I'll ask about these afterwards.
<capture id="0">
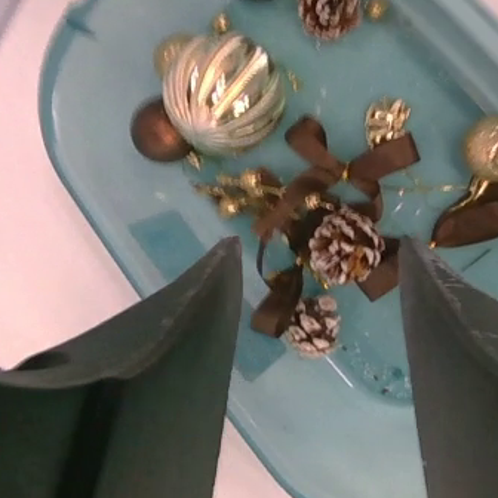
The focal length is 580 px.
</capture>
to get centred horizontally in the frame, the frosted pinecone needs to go left.
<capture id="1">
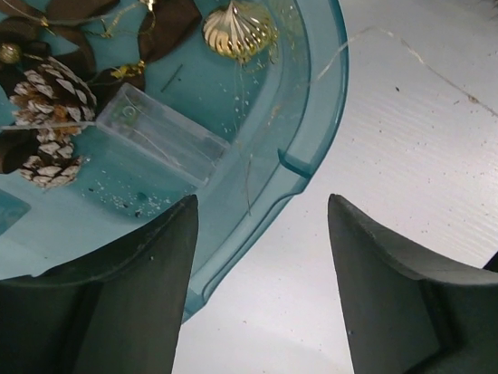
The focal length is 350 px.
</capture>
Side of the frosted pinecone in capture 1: left.
